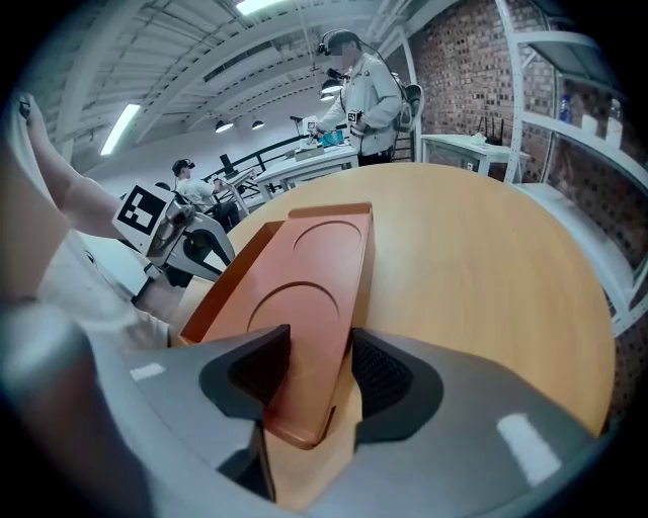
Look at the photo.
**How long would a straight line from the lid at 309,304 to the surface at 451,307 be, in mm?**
I get 176 mm.

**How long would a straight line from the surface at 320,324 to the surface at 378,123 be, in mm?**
I get 1344 mm.

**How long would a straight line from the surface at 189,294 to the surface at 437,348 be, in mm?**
I get 506 mm.

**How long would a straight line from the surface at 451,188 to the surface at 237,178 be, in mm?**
I get 2881 mm.

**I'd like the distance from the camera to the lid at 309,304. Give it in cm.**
I'd estimate 13.2 cm.

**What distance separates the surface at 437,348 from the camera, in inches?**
I'd estimate 2.5 in.

